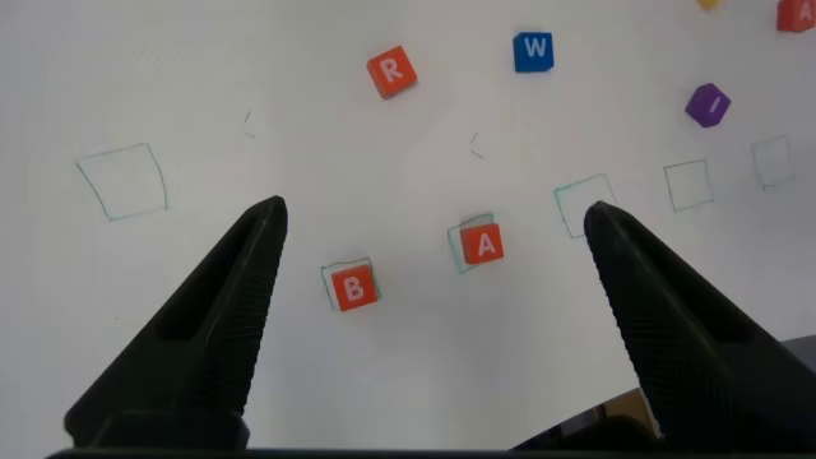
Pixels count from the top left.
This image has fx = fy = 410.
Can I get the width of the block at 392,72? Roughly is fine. 3 centimeters
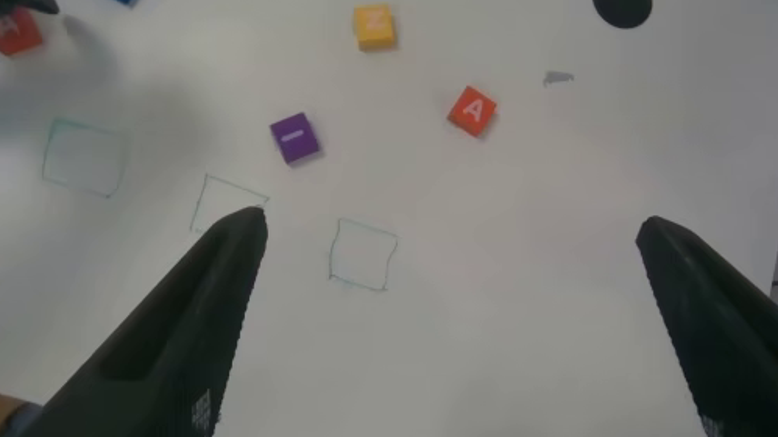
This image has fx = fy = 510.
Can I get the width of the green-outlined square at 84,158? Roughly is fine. 6 centimeters
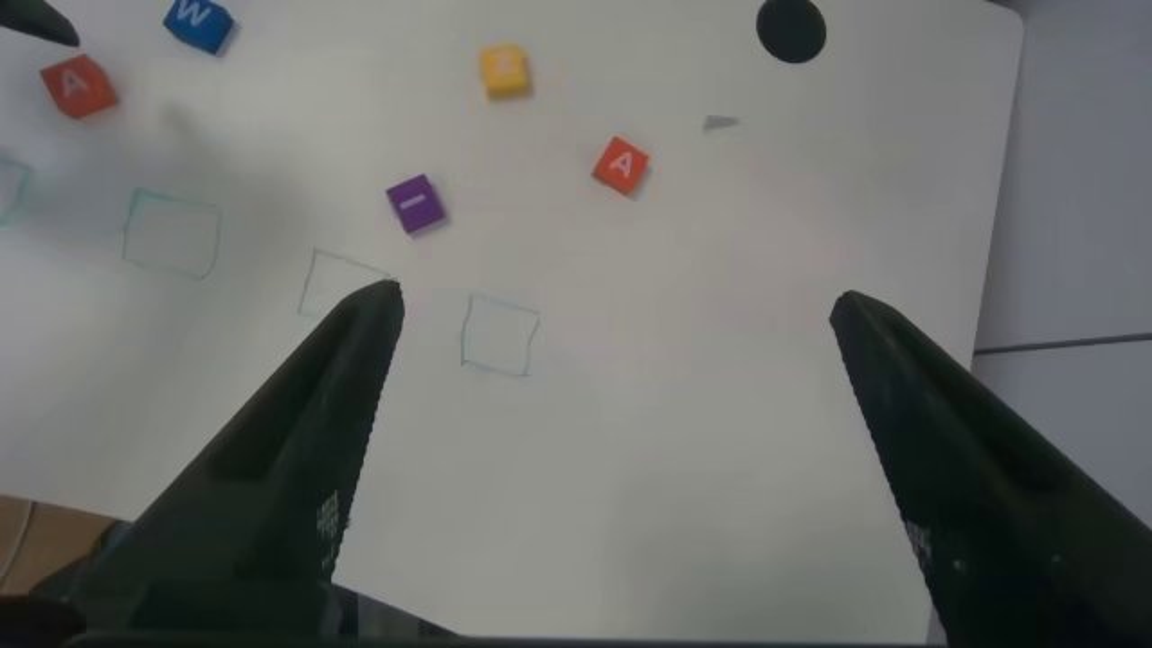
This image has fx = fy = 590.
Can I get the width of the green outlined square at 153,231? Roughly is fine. 6 centimeters
